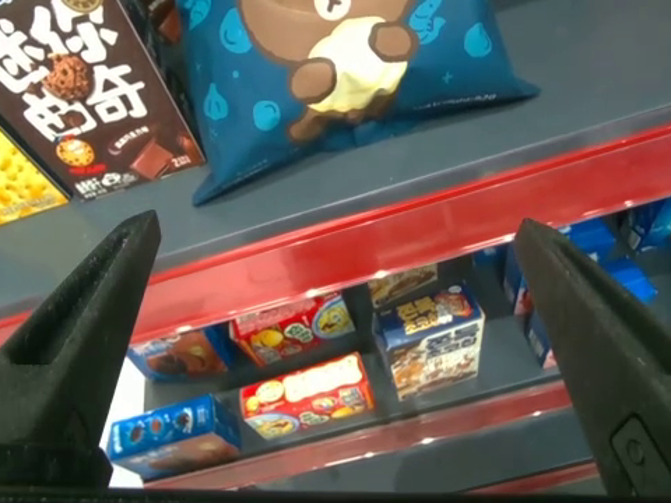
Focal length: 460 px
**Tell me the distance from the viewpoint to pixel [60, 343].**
8.5 cm

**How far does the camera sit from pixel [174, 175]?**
28.6 cm

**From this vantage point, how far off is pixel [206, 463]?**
56.0 cm

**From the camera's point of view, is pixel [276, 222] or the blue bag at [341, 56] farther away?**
pixel [276, 222]

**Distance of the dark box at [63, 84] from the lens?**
22.7 cm

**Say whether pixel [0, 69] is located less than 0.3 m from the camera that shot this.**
yes

